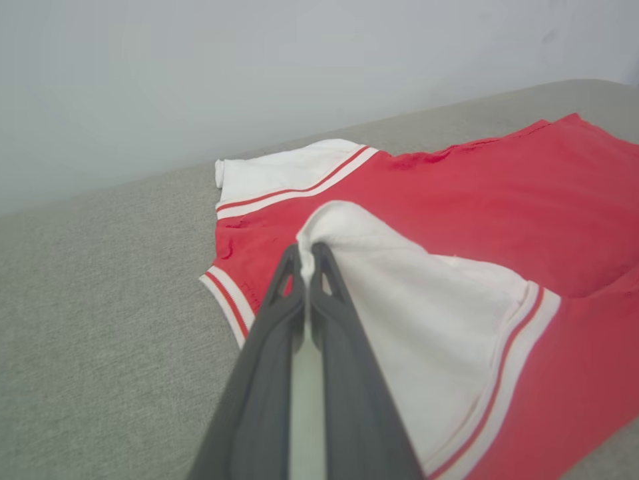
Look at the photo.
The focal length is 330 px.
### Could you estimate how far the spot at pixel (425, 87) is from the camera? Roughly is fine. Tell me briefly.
The spot at pixel (425, 87) lies at roughly 59 cm from the camera.

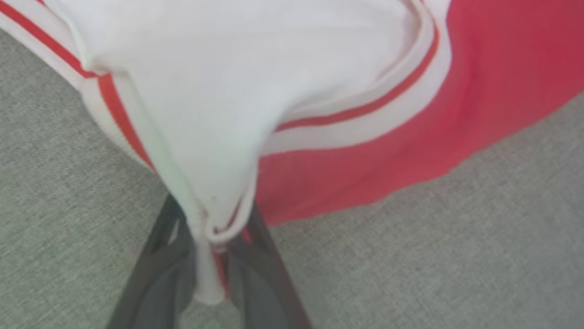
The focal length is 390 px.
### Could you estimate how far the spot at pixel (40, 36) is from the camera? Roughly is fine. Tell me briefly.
The spot at pixel (40, 36) lies at roughly 12 cm from the camera.

